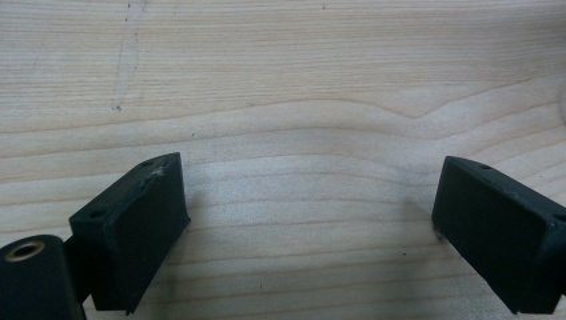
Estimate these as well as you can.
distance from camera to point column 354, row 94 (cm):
12.2
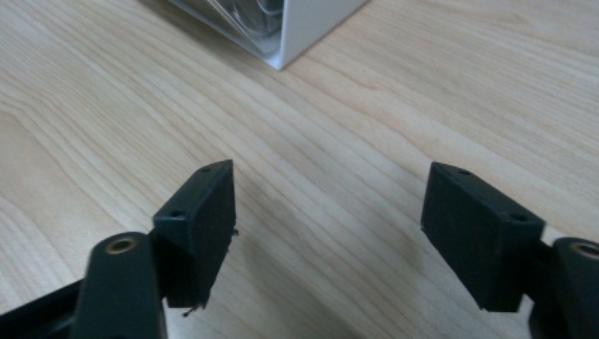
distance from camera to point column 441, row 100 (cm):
14.3
